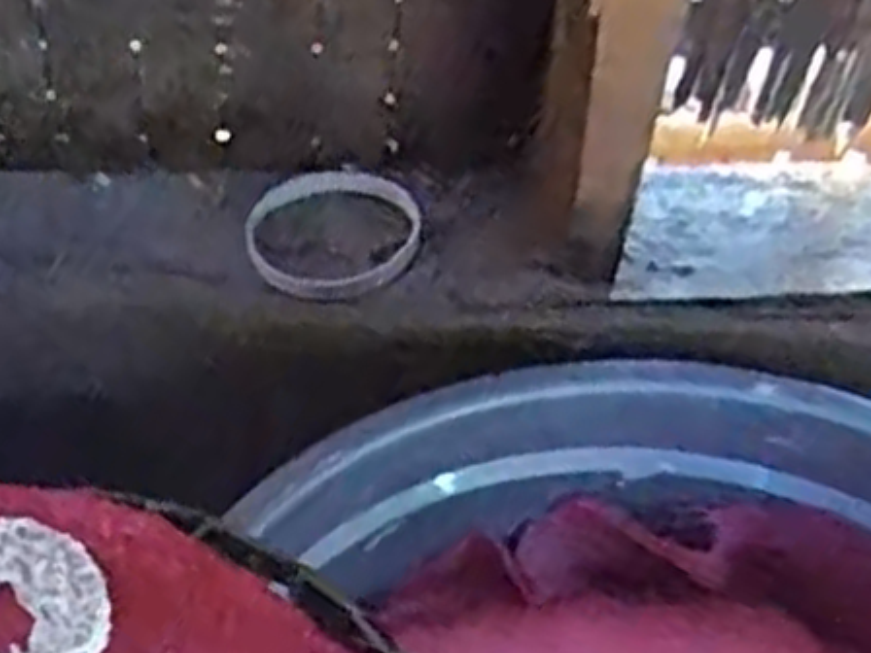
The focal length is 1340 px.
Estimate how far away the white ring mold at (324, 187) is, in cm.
69.6
